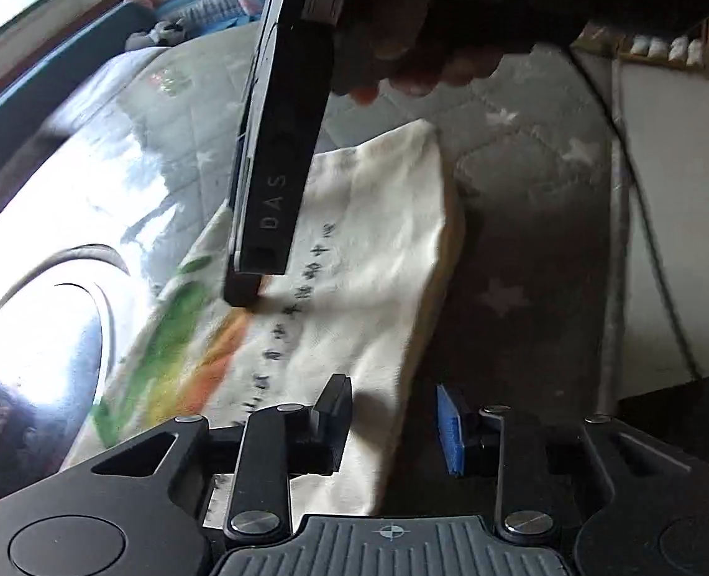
**Question:** Between pixel column 193, row 444 and the cloth at pixel column 374, row 221, which is nearer the lens?
a) the cloth at pixel column 374, row 221 b) pixel column 193, row 444
**Answer:** b)

**Question:** Find which of pixel column 143, row 112 and pixel column 370, row 465 lies farther from the camera.
a) pixel column 143, row 112 b) pixel column 370, row 465
**Answer:** a)

**Question:** Estimate how far pixel column 314, row 247 lies from the cloth at pixel column 374, row 221 in the physical scene.
a) 3.1 centimeters b) 1.9 centimeters c) 1.2 centimeters
**Answer:** a)

**Question:** Could you work out the distance between pixel column 143, row 112 and pixel column 193, row 444?
a) 53.1 centimeters b) 8.9 centimeters c) 29.3 centimeters d) 16.1 centimeters
**Answer:** a)

**Question:** For this image, determine the depth of pixel column 106, row 300.
a) 7.1 centimeters b) 14.3 centimeters c) 28.7 centimeters
**Answer:** c)

**Question:** Report the point-to-point distance between pixel column 143, row 109 and pixel column 370, row 465.
a) 26.4 centimeters b) 53.3 centimeters c) 107.6 centimeters d) 13.1 centimeters
**Answer:** b)

**Question:** How much distance separates the camera from pixel column 314, row 247?
a) 22.1 centimeters b) 6.5 centimeters c) 40.9 centimeters d) 11.9 centimeters
**Answer:** a)

**Question:** Please tell me the depth of pixel column 396, row 394 as seen from the camera.
a) 15.5 centimeters b) 27.8 centimeters c) 49.9 centimeters
**Answer:** a)

